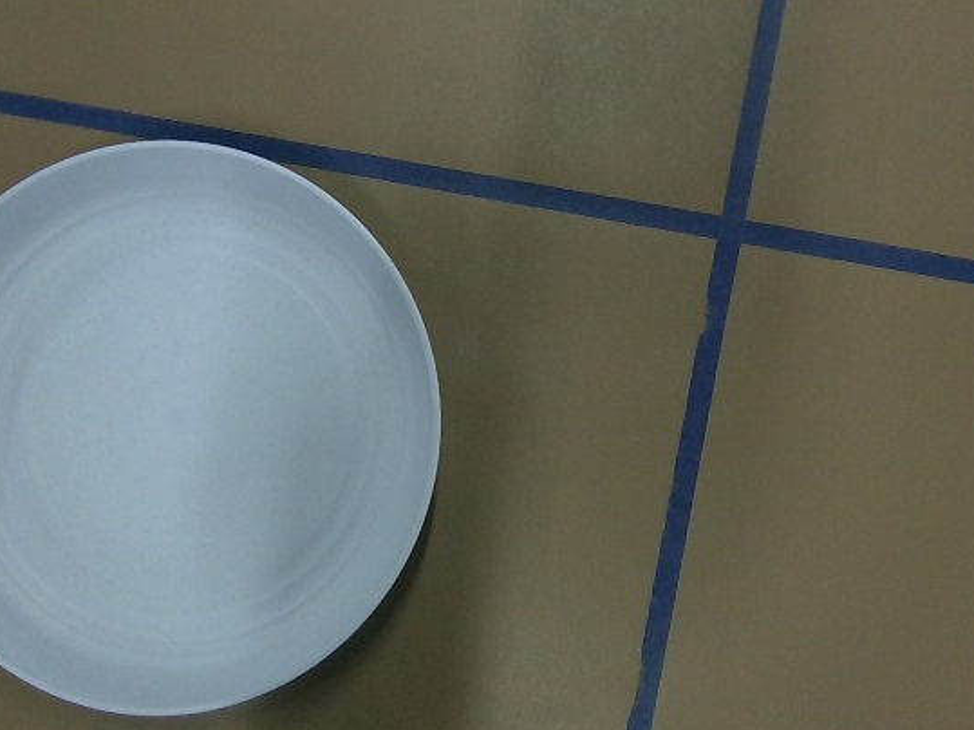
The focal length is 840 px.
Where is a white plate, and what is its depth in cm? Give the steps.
Location: (174, 403)
Edges: (170, 141), (170, 712)
Span in pixels = 712 - 141 = 571 px
Actual span: about 22.7 cm
Depth = focal length * actual span / span in pixels = 840 * 22.7 / 571 = 33.4 cm
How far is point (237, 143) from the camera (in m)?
0.365
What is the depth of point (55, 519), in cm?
35.0
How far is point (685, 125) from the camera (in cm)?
35.5
